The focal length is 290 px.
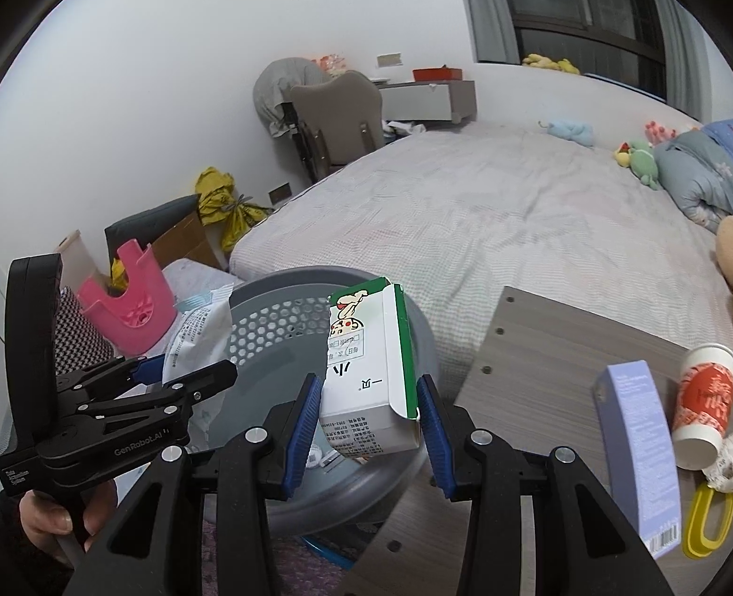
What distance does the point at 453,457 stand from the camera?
6.8 centimetres

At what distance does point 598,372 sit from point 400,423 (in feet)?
0.627

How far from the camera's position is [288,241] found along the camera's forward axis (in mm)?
612

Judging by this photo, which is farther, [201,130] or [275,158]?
[275,158]

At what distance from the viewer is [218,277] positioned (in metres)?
0.703

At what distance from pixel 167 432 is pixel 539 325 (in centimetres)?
27.6

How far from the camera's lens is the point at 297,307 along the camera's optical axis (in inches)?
13.09

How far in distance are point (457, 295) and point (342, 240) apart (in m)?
0.266

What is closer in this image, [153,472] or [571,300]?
[153,472]

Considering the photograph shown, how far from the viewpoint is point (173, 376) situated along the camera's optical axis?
14.5cm

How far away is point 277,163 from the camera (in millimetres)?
1548

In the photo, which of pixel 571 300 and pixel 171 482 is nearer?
pixel 171 482

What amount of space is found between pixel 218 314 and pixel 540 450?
0.227m

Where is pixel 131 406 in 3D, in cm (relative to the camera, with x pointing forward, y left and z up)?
(10.0, 11.7, -5.2)

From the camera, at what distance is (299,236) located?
61.4 centimetres

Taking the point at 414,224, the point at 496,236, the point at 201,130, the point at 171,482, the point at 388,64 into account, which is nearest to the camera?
the point at 171,482

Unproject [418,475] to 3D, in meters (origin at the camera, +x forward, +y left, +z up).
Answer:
(0.158, -0.033, -0.113)

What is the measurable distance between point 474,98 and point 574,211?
1.139m

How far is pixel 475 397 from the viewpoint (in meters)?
0.191

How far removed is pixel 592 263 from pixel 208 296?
0.563 meters

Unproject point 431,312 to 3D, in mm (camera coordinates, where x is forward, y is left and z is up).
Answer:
(396, -90, -20)

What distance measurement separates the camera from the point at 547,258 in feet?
1.404

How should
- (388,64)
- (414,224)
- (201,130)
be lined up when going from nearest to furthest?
(414,224) → (201,130) → (388,64)
